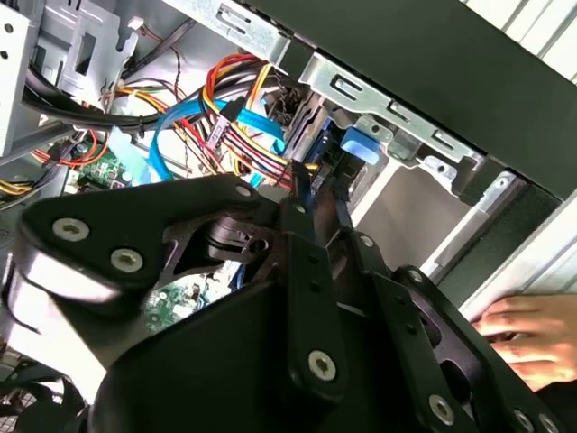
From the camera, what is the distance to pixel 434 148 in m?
0.145

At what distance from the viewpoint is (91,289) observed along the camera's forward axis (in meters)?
0.064

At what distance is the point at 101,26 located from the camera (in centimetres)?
22.0

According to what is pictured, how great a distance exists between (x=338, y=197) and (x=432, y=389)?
8.9cm

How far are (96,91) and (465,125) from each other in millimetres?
227

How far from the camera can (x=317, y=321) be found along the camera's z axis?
0.241 ft

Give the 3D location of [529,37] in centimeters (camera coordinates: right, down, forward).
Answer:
(19.0, -13.9, 27.6)

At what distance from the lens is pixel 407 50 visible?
4.90 inches

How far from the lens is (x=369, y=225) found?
30.5cm

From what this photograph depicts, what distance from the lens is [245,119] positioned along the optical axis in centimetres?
19.1

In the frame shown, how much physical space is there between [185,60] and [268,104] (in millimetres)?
74

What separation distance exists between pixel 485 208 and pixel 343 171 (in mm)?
64

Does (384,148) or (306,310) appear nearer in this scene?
(306,310)

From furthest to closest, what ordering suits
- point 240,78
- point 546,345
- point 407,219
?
point 546,345 → point 407,219 → point 240,78

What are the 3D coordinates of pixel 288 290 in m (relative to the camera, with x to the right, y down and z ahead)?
(0.000, 0.017, 0.079)

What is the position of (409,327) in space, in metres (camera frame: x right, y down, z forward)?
(0.030, 0.027, 0.086)

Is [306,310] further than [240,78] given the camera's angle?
No

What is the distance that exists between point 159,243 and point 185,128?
0.173m

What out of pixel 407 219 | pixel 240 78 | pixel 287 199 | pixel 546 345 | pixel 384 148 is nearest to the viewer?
pixel 287 199

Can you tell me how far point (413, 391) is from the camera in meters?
0.067

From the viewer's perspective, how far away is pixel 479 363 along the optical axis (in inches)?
3.54

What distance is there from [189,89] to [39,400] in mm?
309

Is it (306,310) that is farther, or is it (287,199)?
(287,199)
